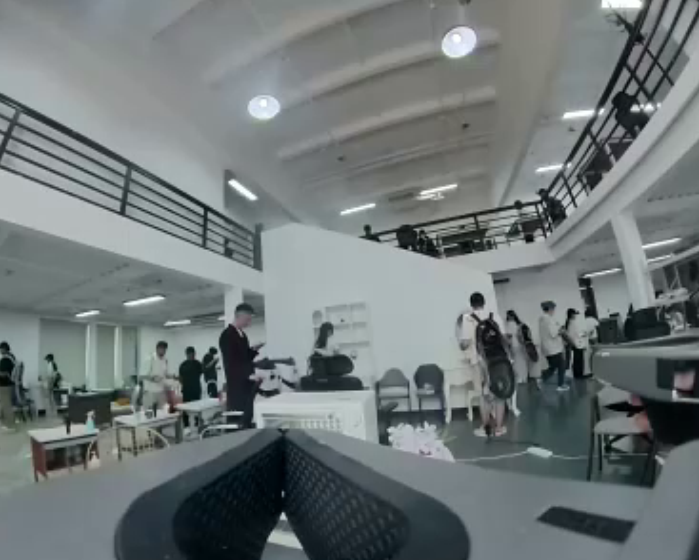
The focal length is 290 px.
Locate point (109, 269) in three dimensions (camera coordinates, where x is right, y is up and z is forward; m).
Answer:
(-3.600, 0.178, 3.398)

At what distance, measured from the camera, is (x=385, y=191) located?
9711mm

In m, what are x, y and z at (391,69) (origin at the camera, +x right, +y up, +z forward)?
(1.053, 4.378, 5.376)

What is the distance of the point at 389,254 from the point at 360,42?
4.101 meters

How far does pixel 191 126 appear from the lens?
4331 millimetres

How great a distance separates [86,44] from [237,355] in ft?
15.480

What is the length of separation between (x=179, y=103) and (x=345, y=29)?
10.845 ft

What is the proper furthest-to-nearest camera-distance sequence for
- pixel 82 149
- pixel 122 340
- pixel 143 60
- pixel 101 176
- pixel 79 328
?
1. pixel 122 340
2. pixel 79 328
3. pixel 143 60
4. pixel 101 176
5. pixel 82 149

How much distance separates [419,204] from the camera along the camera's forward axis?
10201mm

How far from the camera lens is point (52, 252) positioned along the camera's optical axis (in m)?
2.490

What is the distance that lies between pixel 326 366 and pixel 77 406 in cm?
565.0

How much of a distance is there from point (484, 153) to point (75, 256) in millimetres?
10305

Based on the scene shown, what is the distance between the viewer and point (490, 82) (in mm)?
5898

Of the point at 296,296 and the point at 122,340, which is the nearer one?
the point at 296,296

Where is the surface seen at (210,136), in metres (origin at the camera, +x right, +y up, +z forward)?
(-2.596, 2.866, 4.816)

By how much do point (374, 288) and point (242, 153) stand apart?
418.1cm

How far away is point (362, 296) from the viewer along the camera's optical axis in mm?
5096

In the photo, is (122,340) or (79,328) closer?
(79,328)

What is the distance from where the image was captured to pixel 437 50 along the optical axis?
5009 millimetres

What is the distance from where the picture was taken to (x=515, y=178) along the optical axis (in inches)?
302.64

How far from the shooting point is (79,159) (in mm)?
2316

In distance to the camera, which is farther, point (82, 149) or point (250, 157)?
point (250, 157)

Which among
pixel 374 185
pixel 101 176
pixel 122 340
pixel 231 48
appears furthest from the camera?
pixel 374 185
